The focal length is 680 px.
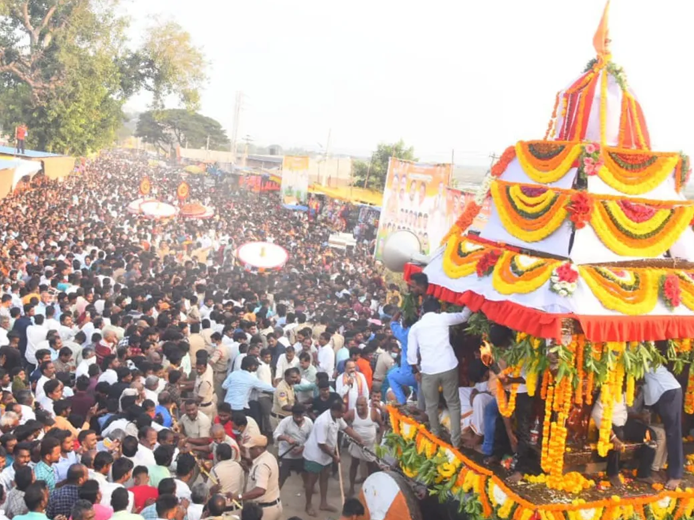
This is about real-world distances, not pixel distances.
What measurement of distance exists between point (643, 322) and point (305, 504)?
187 inches

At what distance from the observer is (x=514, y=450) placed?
236 inches

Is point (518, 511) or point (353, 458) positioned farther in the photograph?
point (353, 458)

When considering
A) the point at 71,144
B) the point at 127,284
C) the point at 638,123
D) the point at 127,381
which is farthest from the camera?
the point at 71,144

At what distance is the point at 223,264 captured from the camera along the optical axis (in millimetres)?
20737

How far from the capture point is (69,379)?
26.0 ft

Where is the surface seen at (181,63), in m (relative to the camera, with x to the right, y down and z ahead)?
(-8.86, -10.51, 36.37)

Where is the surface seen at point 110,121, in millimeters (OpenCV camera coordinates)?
(-12183, -7123, 35044)

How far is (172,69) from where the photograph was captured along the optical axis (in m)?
36.1

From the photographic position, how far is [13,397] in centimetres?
714

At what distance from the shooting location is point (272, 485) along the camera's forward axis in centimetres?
640

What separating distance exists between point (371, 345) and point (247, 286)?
189 inches

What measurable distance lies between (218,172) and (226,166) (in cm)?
1145

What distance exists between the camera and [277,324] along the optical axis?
12.0 meters

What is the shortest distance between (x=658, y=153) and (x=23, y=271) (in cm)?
1259

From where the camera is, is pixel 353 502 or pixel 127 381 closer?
pixel 353 502

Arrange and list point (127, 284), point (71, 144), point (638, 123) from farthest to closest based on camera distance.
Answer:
point (71, 144) → point (127, 284) → point (638, 123)

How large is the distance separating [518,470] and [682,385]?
6.15ft

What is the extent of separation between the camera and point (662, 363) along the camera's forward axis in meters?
5.78

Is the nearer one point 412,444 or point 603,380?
point 603,380

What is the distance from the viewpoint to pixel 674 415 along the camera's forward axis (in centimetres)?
574

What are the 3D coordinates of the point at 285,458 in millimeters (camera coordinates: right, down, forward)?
(-713, 2293, 7899)

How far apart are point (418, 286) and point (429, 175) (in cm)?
1270
